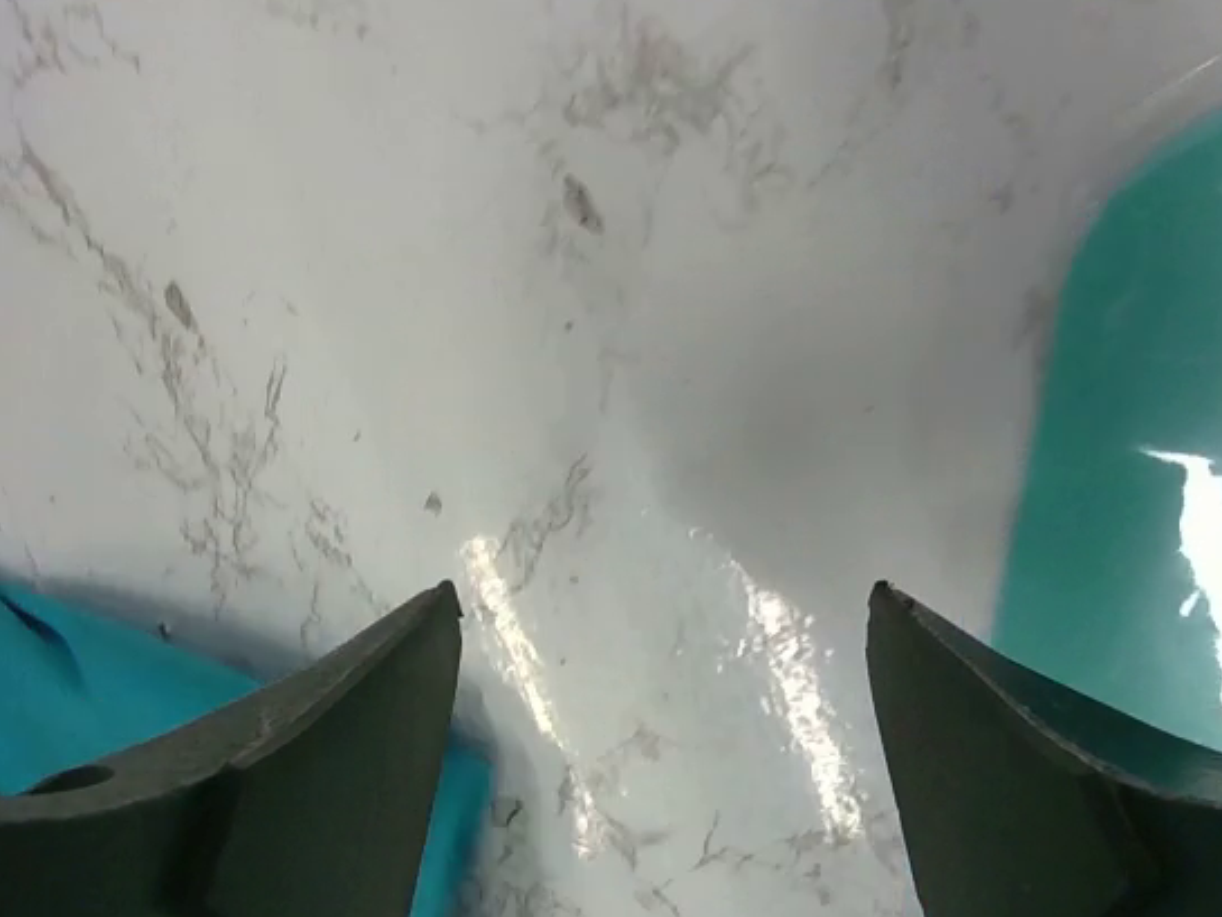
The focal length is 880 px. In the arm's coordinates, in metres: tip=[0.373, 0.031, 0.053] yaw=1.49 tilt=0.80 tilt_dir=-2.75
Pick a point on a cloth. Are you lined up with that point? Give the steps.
Cloth: pixel (66, 687)
Going straight down, the gripper lands at: (740, 559)
Offset right in the picture ≈ -0.210 m
Offset up in the picture ≈ -0.057 m
Picture right, in the arm's axes = (cos(yaw), sin(yaw)) = (cos(1.49), sin(1.49)) = (0.081, 0.997)
Picture up, in the arm's axes = (-sin(yaw), cos(yaw)) = (-0.997, 0.081)
Move = offset right × picture right + offset up × picture up = -0.210 × (0.081, 0.997) + (-0.057) × (-0.997, 0.081) = (0.040, -0.214) m
Goal = tip + move = (0.373, 0.031) + (0.040, -0.214) = (0.413, -0.183) m
Length of the move = √(0.040² + (-0.214)²) = 0.218 m
Lined up (within 0.02 m)? 0.218 ≥ 0.02, so no
